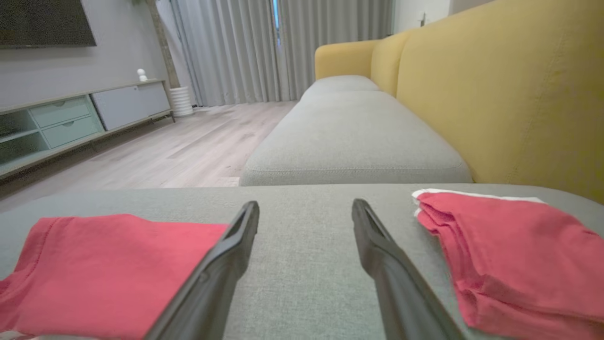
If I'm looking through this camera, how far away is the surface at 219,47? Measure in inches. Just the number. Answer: 131
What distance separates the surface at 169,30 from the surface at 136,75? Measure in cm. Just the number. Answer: 102
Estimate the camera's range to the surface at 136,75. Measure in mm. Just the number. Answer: 2651
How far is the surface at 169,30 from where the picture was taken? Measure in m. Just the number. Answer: 3.16
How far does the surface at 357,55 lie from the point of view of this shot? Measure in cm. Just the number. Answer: 236
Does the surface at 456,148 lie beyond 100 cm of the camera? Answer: No.
